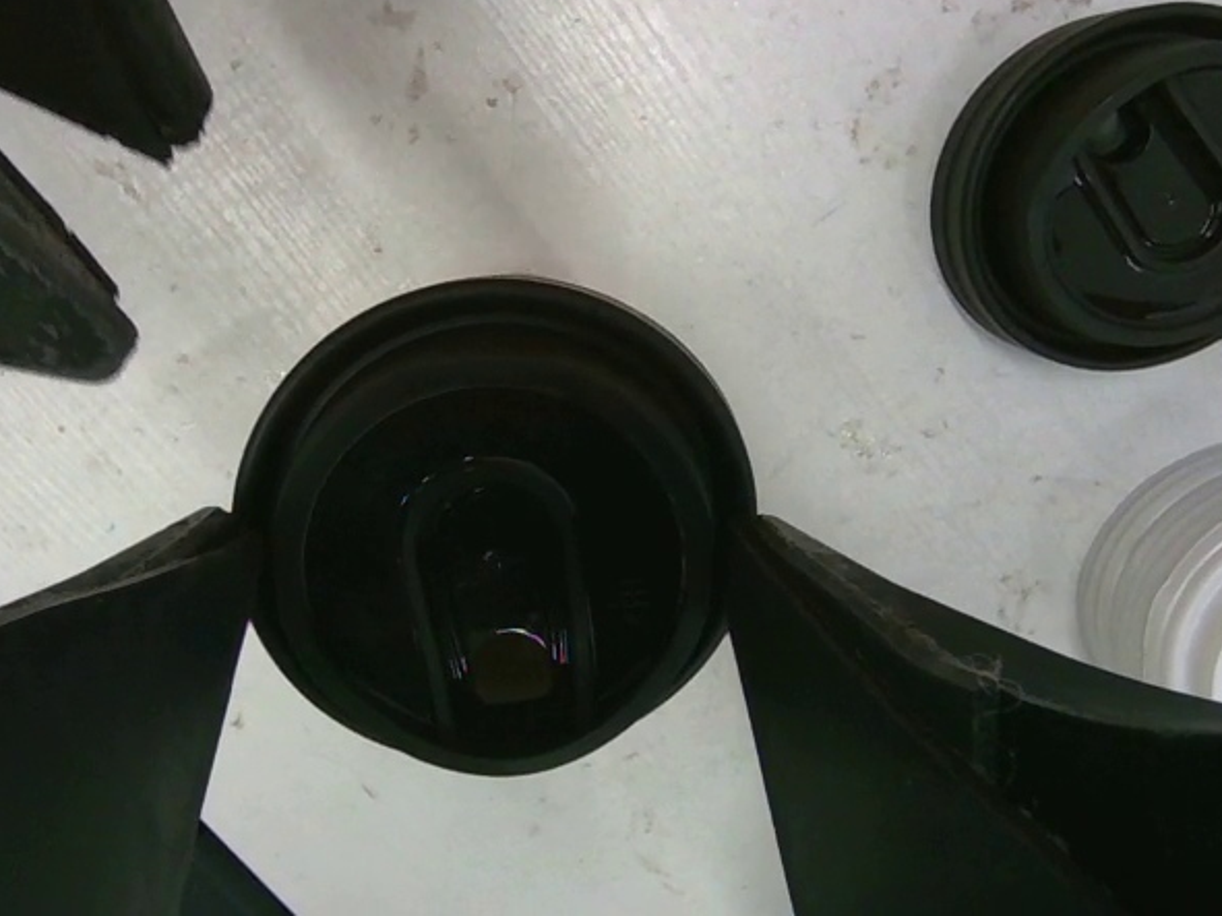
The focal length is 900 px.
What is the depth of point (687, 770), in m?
0.297
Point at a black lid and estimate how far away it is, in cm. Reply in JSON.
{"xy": [1138, 151], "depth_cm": 21.0}
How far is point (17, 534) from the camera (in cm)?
28.3
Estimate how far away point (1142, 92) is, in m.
0.205
